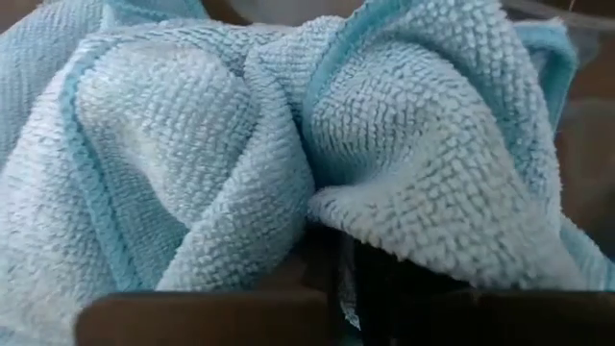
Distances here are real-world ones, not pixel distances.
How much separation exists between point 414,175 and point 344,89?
0.089 ft

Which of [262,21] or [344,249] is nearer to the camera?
[344,249]

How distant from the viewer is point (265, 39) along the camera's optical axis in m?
0.091

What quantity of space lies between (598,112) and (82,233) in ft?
0.724

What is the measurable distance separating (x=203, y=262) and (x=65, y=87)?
61mm

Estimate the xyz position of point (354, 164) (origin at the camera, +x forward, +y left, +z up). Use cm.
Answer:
(7.8, -1.1, 0.3)

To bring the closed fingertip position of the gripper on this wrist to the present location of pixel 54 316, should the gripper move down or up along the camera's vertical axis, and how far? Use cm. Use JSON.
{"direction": "down", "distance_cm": 2.1}

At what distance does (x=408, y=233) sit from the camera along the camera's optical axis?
0.199 ft

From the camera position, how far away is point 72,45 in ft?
0.349

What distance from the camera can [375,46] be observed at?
7.5 cm

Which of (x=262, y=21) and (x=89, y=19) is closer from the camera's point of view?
(x=89, y=19)

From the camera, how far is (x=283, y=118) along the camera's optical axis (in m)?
0.080

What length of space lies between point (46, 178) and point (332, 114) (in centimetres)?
7.9

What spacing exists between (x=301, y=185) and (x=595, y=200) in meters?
0.169

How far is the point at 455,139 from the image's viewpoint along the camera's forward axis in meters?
0.062

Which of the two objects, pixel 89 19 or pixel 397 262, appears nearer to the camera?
pixel 397 262

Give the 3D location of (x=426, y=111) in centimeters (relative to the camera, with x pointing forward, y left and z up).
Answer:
(6.5, -2.4, 1.4)

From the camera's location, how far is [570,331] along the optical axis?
0.035 m

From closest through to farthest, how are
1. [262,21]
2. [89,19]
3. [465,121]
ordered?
[465,121] < [89,19] < [262,21]

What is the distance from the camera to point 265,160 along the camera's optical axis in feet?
0.247

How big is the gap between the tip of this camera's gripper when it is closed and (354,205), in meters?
0.043

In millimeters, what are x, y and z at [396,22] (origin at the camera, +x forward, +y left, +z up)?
(72, -20, 36)

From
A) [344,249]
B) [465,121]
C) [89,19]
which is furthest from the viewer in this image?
[89,19]

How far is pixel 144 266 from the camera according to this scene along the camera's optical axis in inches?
3.58

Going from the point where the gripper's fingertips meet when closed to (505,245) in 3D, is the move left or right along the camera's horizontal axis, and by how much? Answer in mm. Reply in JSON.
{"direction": "right", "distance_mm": 26}

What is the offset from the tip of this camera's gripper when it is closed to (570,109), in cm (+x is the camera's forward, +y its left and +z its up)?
(4.2, -11.8, 5.2)
